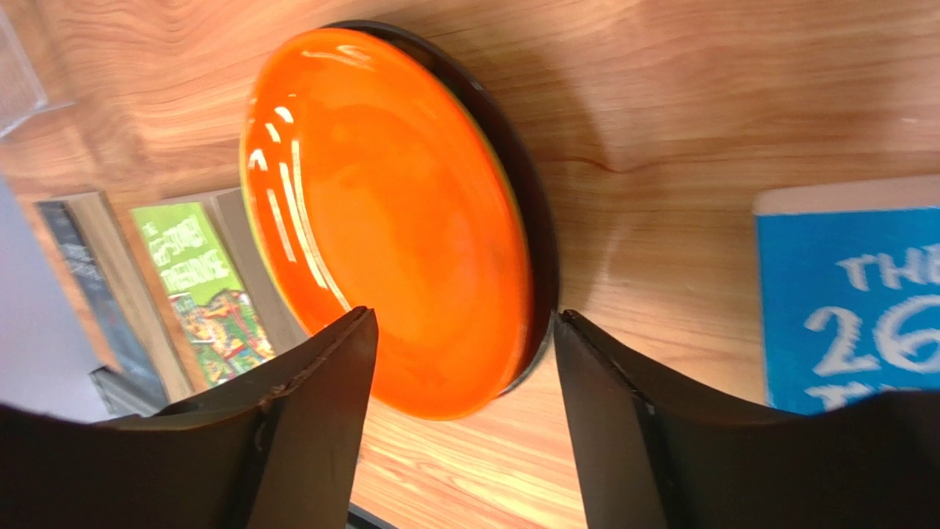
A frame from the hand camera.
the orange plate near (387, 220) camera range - 190 mm.
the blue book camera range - 104 mm.
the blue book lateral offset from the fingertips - Right 86 mm.
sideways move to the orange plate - Left 30 mm.
